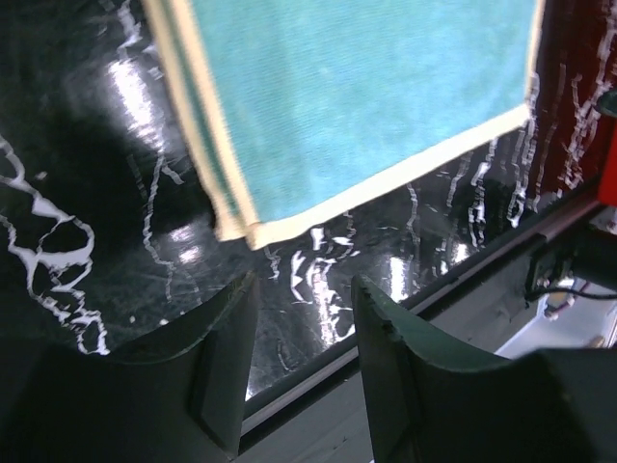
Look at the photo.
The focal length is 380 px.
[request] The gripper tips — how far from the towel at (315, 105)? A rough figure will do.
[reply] 0.08 m
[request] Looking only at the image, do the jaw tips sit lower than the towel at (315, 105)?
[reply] yes
